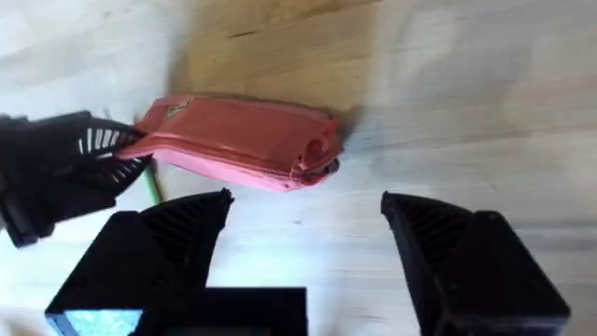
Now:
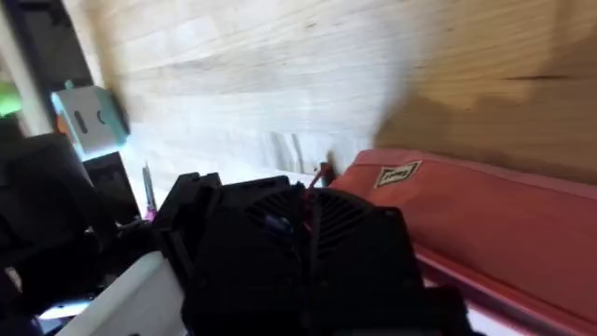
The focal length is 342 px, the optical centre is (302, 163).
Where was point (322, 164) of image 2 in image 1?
[132, 125]
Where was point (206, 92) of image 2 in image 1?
[19, 85]
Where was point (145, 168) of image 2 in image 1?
out of view
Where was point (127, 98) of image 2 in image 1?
out of view
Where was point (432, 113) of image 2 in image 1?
[196, 67]
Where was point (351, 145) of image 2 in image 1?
[151, 103]
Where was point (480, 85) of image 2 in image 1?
[218, 43]
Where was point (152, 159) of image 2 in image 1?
out of view
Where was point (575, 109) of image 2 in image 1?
[263, 50]
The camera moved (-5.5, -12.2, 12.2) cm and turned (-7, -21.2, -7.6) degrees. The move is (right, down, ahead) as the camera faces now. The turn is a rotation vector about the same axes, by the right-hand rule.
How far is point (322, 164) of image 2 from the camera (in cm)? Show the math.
Match in image 1: (132, 125)
Lens distortion: small
Corrected for the turn = (132, 125) rotated by (7, 21.2, 7.6) degrees = (277, 75)
Disparity in y = 75 - 164 = -89 px
Pixels from centre = 75 - 163 = -88 px
Depth = (focal length * move down - pixels from centre * move ahead) / disparity = (342 * (-12.2) - (-88) * 12.2) / (-89) = (-4172.4 - (-1073.6)) / (-89) = -3098.8 / (-89) = 34.8 cm
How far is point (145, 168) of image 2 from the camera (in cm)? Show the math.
Match in image 1: out of view, so can't triangulate
Depth by eye ≈ 67.3 cm
